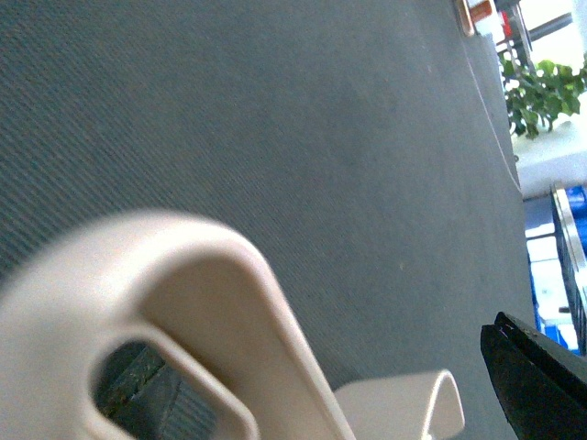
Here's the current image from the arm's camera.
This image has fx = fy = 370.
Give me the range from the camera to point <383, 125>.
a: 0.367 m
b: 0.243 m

a

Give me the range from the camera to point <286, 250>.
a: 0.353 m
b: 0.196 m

b

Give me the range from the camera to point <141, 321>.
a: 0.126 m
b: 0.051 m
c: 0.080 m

c

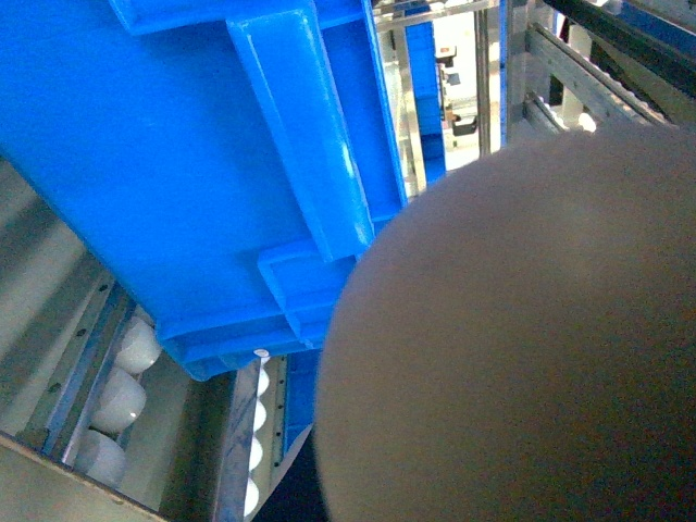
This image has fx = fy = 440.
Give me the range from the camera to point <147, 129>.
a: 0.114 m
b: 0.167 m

b

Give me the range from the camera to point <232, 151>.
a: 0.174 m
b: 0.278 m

a

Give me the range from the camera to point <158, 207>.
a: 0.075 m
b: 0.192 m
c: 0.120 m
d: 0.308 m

b

